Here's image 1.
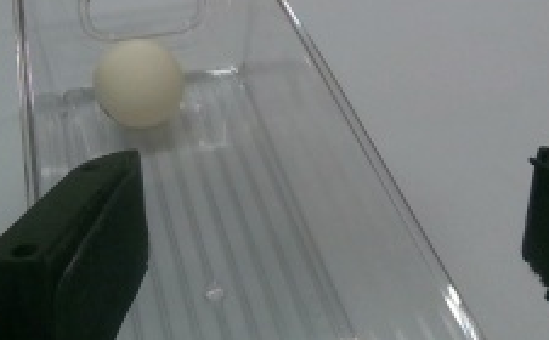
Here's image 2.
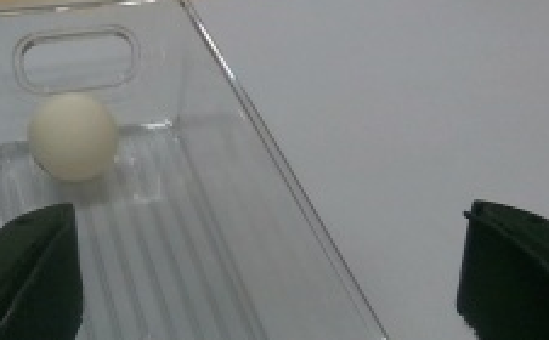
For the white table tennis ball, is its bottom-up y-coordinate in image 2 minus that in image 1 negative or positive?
negative
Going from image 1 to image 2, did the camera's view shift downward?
no
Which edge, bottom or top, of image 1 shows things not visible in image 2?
bottom
